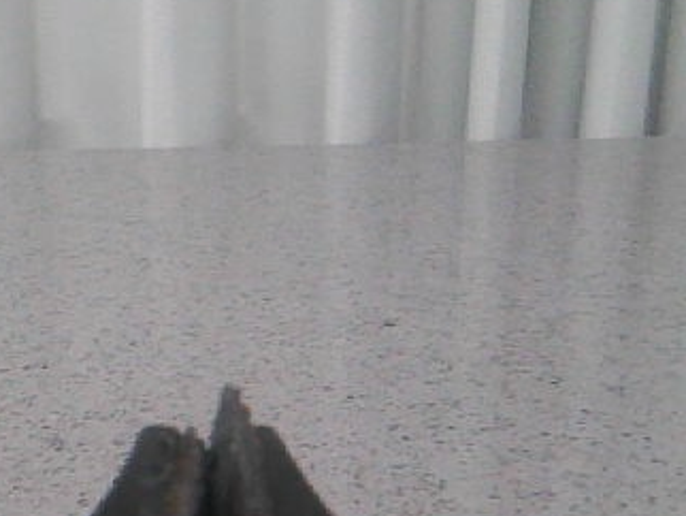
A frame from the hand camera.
The distance between the lens and the spot at pixel [122, 352] is 0.403m.
The spot at pixel [527, 54] and the spot at pixel [122, 352] are 0.472m apart.
The image puts the spot at pixel [527, 54] at a depth of 0.779m.
The spot at pixel [652, 455] sits 0.344m from the camera.
The z-distance from the camera to the spot at pixel [209, 126] is 0.750m.
From where the picture was taken, the spot at pixel [246, 242] is about 0.542m away.
